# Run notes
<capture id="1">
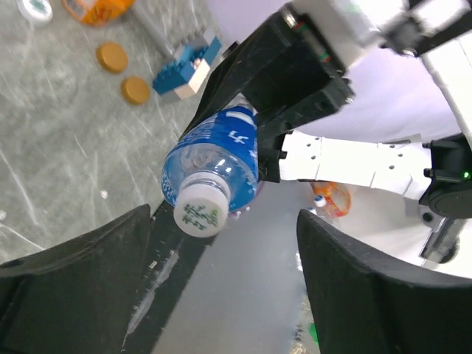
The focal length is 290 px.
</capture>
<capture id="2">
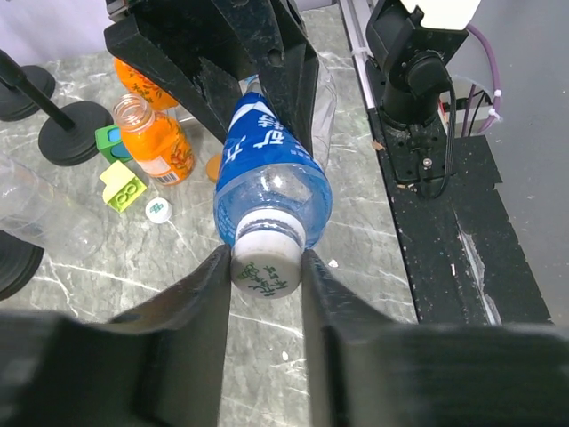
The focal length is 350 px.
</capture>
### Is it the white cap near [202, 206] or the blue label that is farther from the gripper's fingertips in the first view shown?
the blue label

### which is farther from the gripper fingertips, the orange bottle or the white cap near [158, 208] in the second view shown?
the orange bottle

